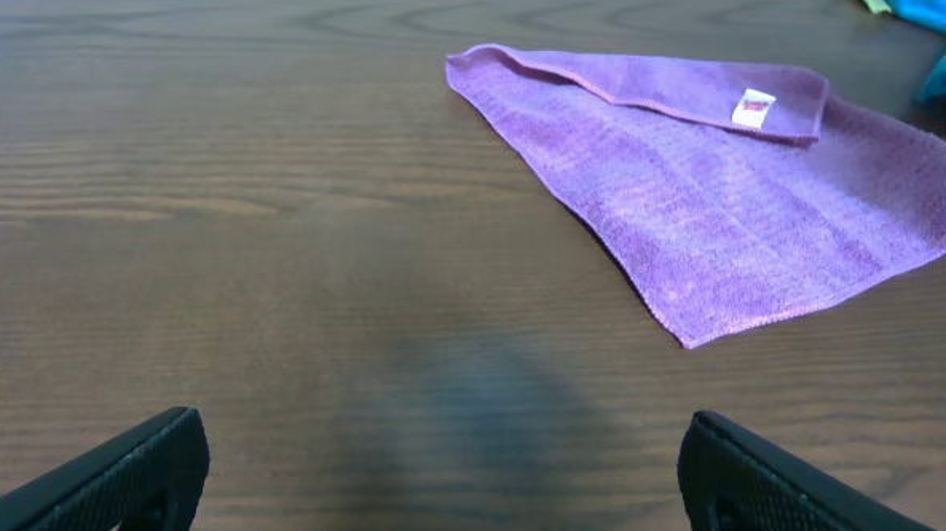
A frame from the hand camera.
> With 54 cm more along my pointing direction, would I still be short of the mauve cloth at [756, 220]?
Nope
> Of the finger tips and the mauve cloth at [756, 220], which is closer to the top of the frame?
The mauve cloth at [756, 220] is closer to the top edge than the finger tips.
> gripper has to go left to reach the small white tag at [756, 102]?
Nope
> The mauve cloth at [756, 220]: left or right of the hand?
Confirmed: right.
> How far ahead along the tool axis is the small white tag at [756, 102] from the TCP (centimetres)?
Close to 34.0 cm.
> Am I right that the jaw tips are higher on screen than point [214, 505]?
Yep.
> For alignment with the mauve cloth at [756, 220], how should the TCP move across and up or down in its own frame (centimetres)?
You'd move 19.8 cm right and 5.0 cm down.
